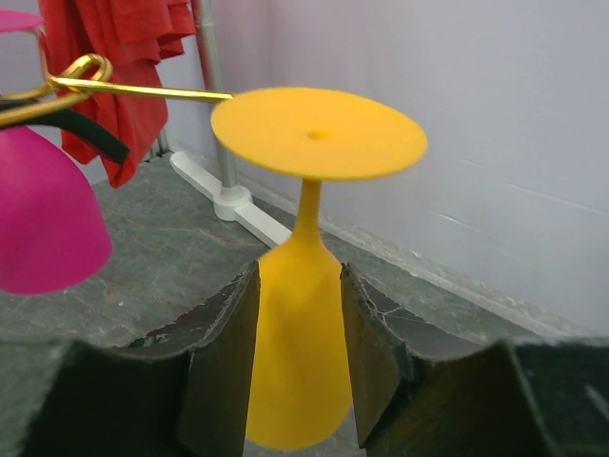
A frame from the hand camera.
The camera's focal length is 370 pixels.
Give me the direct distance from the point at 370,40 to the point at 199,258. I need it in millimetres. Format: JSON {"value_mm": 327}
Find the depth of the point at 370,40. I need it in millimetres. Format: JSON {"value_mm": 384}
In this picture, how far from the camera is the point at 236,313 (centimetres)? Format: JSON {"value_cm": 9.2}
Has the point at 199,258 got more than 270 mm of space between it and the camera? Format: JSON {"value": true}
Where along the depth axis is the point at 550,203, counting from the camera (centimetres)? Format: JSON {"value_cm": 34.4}
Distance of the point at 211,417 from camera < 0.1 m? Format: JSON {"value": true}
